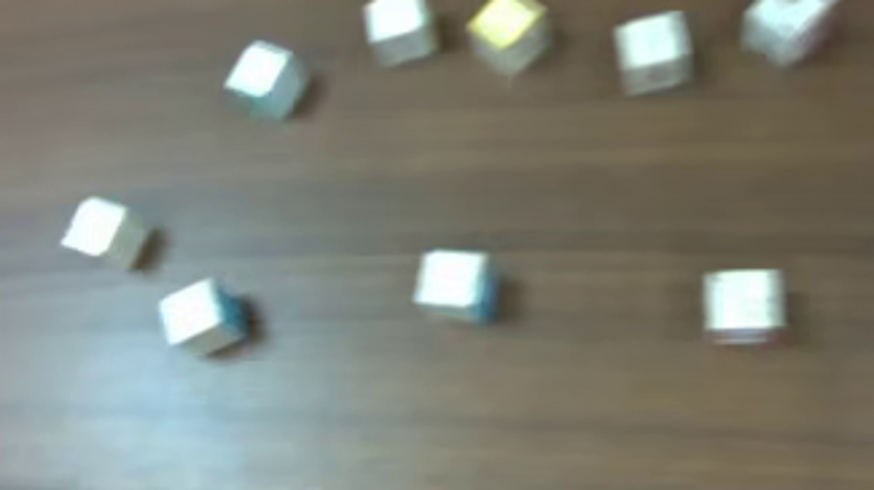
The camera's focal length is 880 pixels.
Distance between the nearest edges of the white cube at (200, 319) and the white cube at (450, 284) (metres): 0.10 m
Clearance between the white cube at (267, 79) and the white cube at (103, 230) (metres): 0.10 m
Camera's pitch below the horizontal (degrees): 63°
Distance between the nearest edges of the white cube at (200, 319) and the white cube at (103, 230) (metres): 0.04 m
